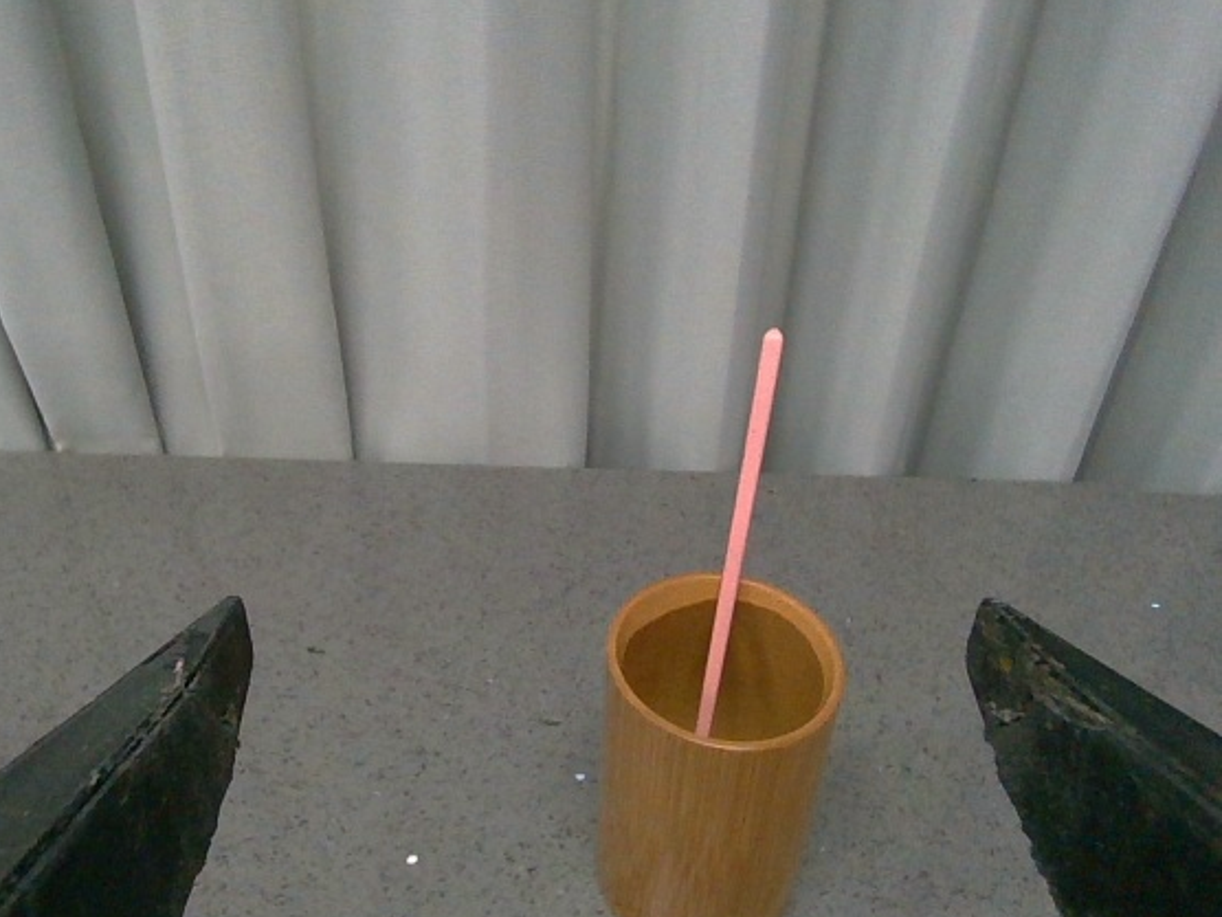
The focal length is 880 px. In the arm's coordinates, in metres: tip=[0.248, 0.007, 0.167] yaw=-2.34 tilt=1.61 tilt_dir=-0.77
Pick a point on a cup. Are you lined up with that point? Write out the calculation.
Cup: pixel (706, 819)
Going straight down, the gripper lands: below the picture
Gap right in the picture ~ 0.049 m
Gap up in the picture ~ 0.117 m
Picture right, in the arm's axes = (cos(yaw), sin(yaw)) = (cos(-2.34), sin(-2.34)) = (-0.696, -0.718)
Picture up, in the arm's axes = (-sin(yaw), cos(yaw)) = (0.718, -0.696)
Move = gap right * picture right + gap up * picture up = 0.049 * (-0.696, -0.718) + 0.117 * (0.718, -0.696) = (0.050, -0.117) m
Goal = tip + move = (0.248, 0.007) + (0.050, -0.117) = (0.298, -0.110) m
Length of the move = sqrt(0.050**2 + (-0.117)**2) = 0.127 m
Lined up (within 0.02 m)? 0.127 >= 0.02, so no
